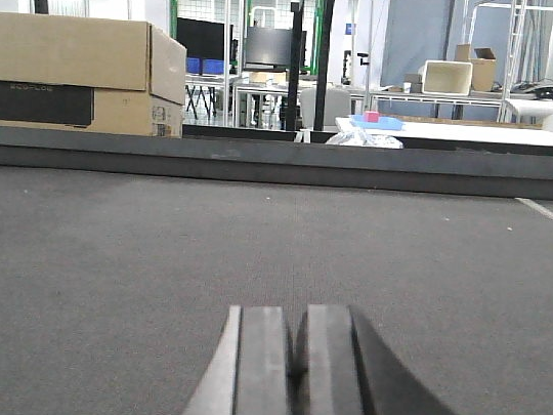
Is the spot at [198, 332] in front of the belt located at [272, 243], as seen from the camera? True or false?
true
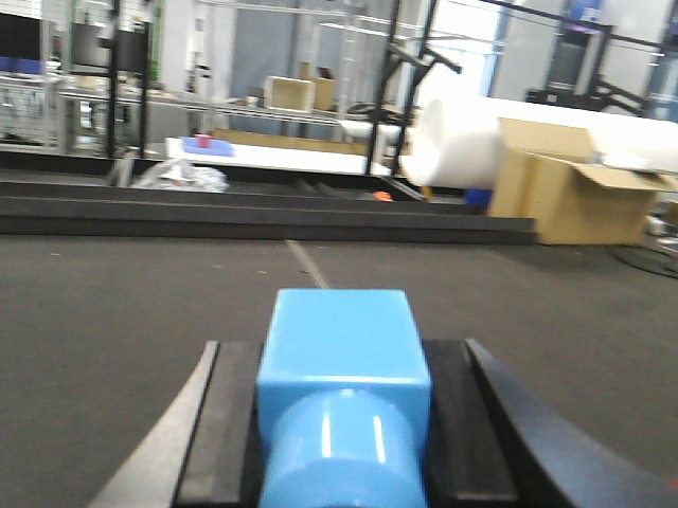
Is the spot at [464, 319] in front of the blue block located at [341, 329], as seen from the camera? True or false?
false
